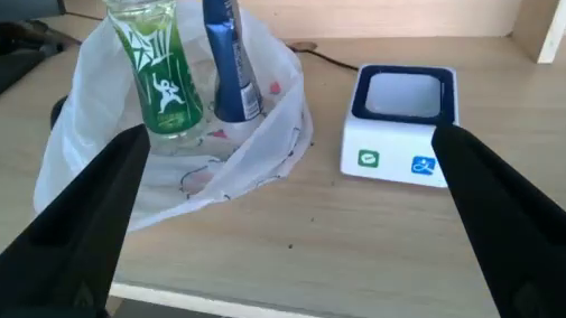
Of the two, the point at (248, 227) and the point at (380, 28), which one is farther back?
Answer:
The point at (380, 28).
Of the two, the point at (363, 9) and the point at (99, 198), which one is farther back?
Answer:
The point at (363, 9).
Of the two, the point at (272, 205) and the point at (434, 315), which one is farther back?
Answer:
The point at (272, 205).
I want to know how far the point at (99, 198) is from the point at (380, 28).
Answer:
63.0 cm.
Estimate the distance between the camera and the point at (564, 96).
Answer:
45.5 cm.
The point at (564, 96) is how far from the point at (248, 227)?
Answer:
41.5 cm.
